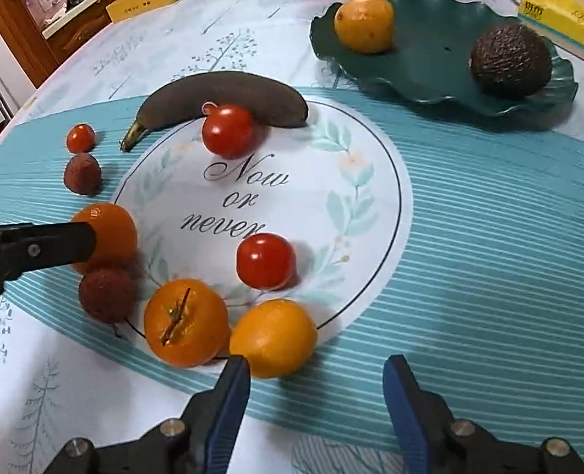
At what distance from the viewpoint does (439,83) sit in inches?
8.73

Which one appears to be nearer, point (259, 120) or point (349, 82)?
point (259, 120)

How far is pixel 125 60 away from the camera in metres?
0.377

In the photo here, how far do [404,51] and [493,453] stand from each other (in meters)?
0.295

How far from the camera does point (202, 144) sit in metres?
0.233

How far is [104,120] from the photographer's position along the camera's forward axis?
0.295 meters

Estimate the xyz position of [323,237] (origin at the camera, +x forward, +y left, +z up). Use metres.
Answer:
(0.174, -0.017, 0.000)

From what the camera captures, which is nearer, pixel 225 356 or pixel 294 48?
pixel 225 356

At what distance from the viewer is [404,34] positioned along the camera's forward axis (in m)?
0.272

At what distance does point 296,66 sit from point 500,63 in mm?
167

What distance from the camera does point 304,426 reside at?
5.00 inches

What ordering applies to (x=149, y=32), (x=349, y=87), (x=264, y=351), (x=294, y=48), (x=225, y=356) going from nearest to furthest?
1. (x=264, y=351)
2. (x=225, y=356)
3. (x=349, y=87)
4. (x=294, y=48)
5. (x=149, y=32)

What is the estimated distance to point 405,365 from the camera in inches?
4.08

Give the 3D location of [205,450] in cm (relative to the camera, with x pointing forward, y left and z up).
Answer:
(6.6, 2.1, -4.9)

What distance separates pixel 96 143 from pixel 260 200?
0.198 meters

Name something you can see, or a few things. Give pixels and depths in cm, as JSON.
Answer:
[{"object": "small orange", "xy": [273, 337], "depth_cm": 12.5}, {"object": "stemmed tangerine", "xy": [186, 322], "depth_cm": 12.9}]

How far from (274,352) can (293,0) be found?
45.5 cm

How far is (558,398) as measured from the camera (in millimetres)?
107
